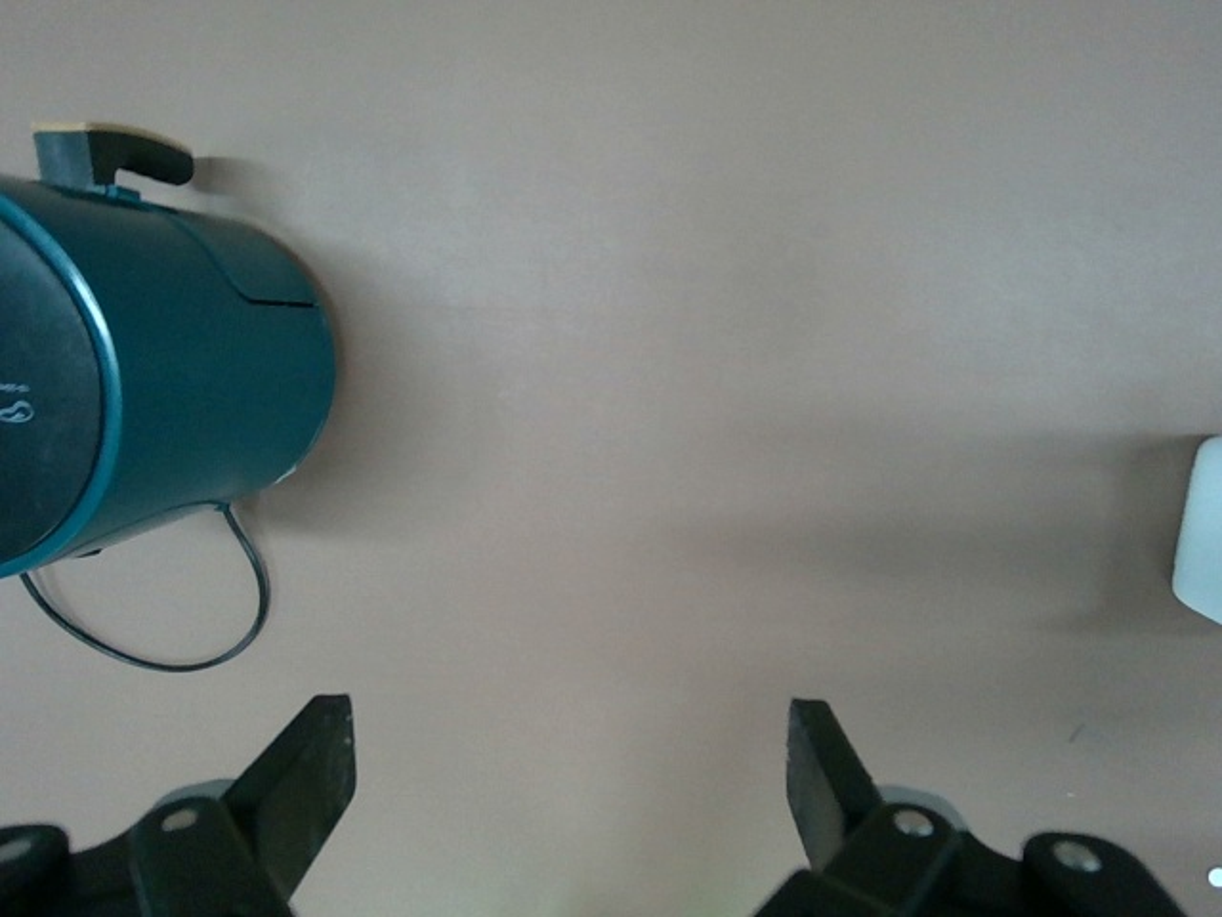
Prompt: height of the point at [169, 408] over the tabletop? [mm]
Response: 210mm

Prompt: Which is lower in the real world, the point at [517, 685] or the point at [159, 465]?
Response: The point at [517, 685]

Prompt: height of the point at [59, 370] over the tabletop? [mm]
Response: 254mm

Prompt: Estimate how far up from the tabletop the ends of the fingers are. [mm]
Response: 454mm

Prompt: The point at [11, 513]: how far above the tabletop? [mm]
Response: 256mm

